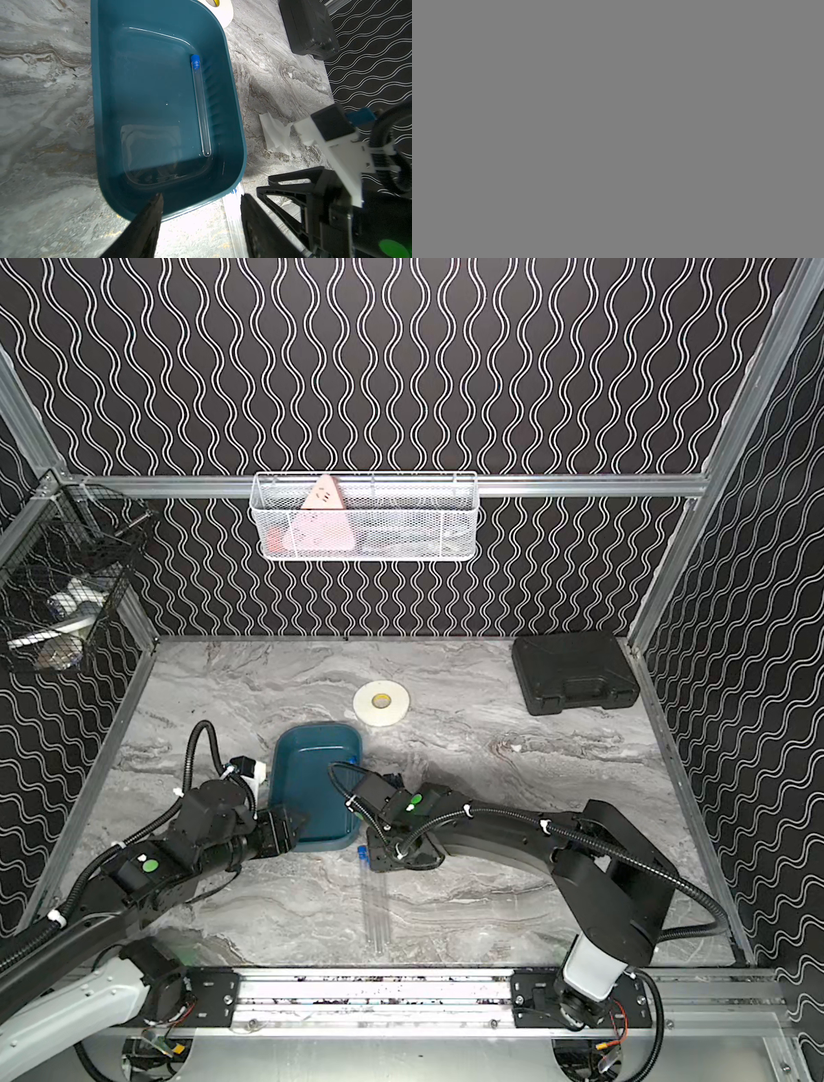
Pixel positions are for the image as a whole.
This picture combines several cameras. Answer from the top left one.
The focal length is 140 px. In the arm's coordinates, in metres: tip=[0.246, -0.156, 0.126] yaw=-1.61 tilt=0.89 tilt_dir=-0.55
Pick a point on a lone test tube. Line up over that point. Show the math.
Lone test tube: at (201, 106)
Where the gripper would land: (158, 185)
Error right in the image ~ 0.063 m
Error up in the image ~ 0.115 m
Image right, in the arm's axes = (cos(yaw), sin(yaw)) = (cos(-1.61), sin(-1.61)) = (-0.039, -0.999)
Image up, in the arm's axes = (-sin(yaw), cos(yaw)) = (0.999, -0.039)
Move = error right * image right + error up * image up = 0.063 * (-0.039, -0.999) + 0.115 * (0.999, -0.039) = (0.112, -0.067) m
Goal = tip + move = (0.246, -0.156) + (0.112, -0.067) = (0.358, -0.223) m
Length of the move = sqrt(0.112**2 + (-0.067)**2) = 0.131 m
Lined up before moving (within 0.02 m)? 0.131 >= 0.02, so no
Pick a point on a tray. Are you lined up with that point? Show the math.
Tray: at (95, 89)
Where the gripper would land: (158, 185)
Error right in the image ~ -0.075 m
Error up in the image ~ 0.081 m
Image right, in the arm's axes = (cos(yaw), sin(yaw)) = (cos(-1.61), sin(-1.61)) = (-0.039, -0.999)
Image up, in the arm's axes = (-sin(yaw), cos(yaw)) = (0.999, -0.039)
Move = error right * image right + error up * image up = -0.075 * (-0.039, -0.999) + 0.081 * (0.999, -0.039) = (0.084, 0.072) m
Goal = tip + move = (0.246, -0.156) + (0.084, 0.072) = (0.330, -0.084) m
Length of the move = sqrt(0.084**2 + 0.072**2) = 0.111 m
Lined up (within 0.02 m)? 0.111 >= 0.02, so no
